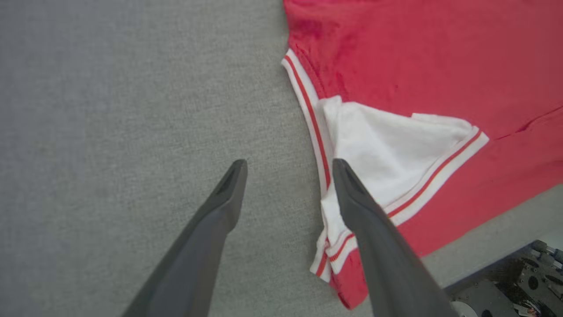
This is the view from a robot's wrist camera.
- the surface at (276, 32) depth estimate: 0.18 meters
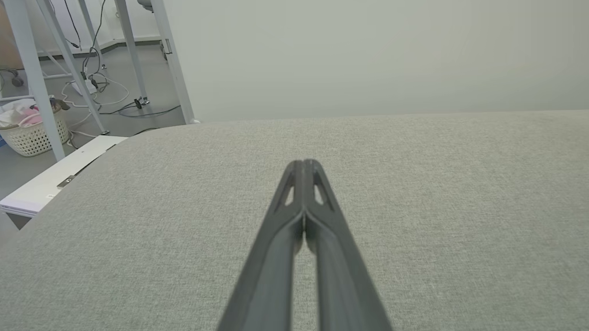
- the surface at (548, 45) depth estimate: 0.59 meters
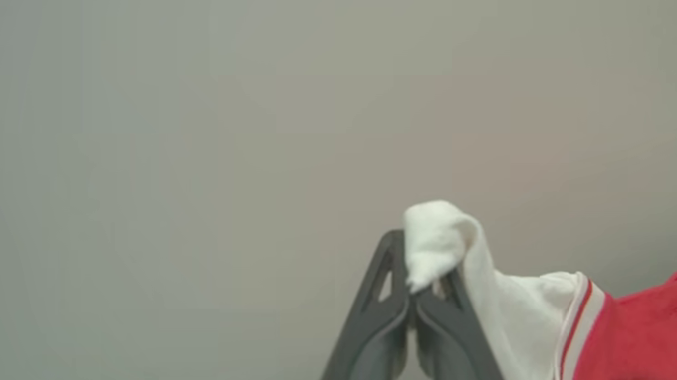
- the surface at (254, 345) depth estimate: 0.44 meters
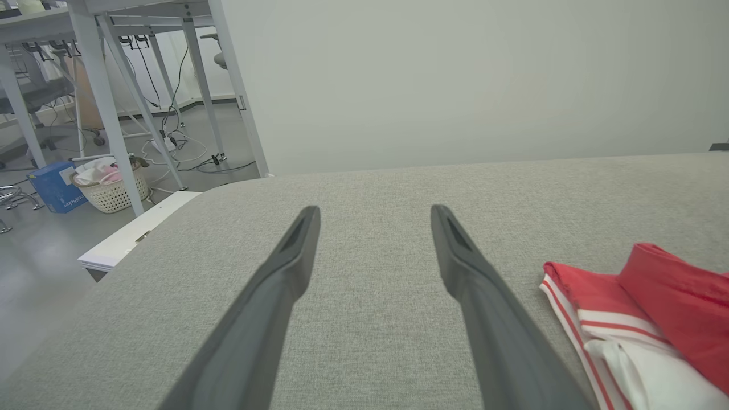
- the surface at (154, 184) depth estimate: 1.41 meters
